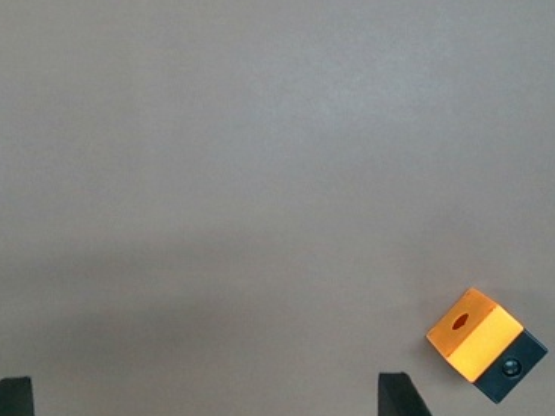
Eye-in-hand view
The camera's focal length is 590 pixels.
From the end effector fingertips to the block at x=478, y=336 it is 44.7 centimeters.
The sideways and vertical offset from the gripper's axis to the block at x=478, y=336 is 22.9 centimeters right and 13.5 centimeters down.
